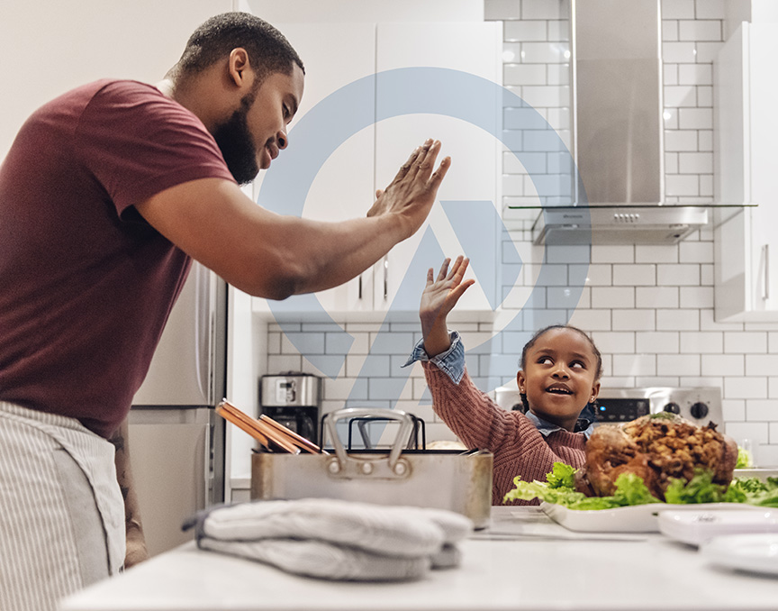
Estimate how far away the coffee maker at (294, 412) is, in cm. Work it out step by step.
Edge pixels: (310, 373), (311, 441)
Real size ≈ 25.3 cm
Size in pixels = sqrt((311 - 310)^2 + (441 - 373)^2) = 68 px
Focal length ≈ 790 px
Distance from the camera = focal length * real size / size in pixels = 790 * 25.3 / 68 = 293.9 cm
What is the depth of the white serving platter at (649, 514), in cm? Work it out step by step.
Edge pixels: (540, 508), (766, 508)
Real size ≈ 26.3 cm
Size in pixels = 766 - 540 = 226 px
Distance from the camera = focal length * real size / size in pixels = 790 * 26.3 / 226 = 91.9 cm
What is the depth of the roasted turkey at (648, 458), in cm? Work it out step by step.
Edge pixels: (585, 451), (737, 458)
Real size ≈ 19.0 cm
Size in pixels = sqrt((737 - 585)^2 + (458 - 451)^2) = 152 px
Distance from the camera = focal length * real size / size in pixels = 790 * 19.0 / 152 = 98.8 cm
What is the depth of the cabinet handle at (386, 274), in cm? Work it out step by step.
Edge pixels: (386, 256), (386, 300)
Real size ≈ 15.5 cm
Size in pixels = 300 - 256 = 44 px
Distance from the camera = focal length * real size / size in pixels = 790 * 15.5 / 44 = 278.3 cm
